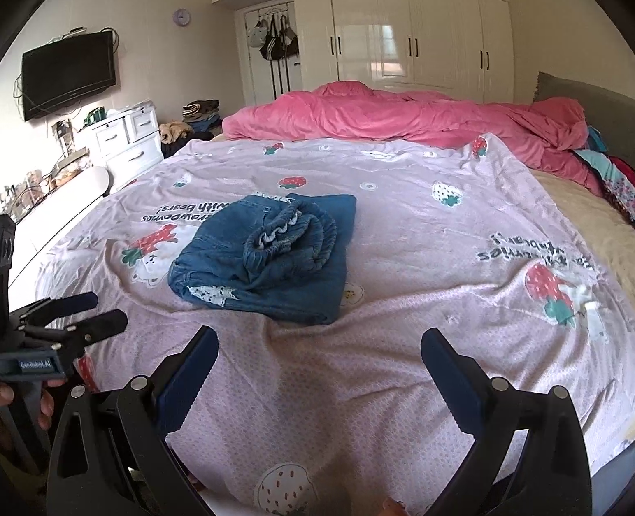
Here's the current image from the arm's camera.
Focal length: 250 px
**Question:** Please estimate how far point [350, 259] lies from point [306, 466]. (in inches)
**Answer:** About 8.9 in.

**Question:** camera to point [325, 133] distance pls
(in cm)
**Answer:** About 80.2 cm.

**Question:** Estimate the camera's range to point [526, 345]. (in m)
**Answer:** About 0.164 m.

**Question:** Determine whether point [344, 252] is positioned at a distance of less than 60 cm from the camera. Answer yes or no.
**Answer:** Yes.

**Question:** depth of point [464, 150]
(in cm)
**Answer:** About 54.5 cm.

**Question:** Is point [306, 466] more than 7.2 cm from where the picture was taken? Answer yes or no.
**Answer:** Yes.

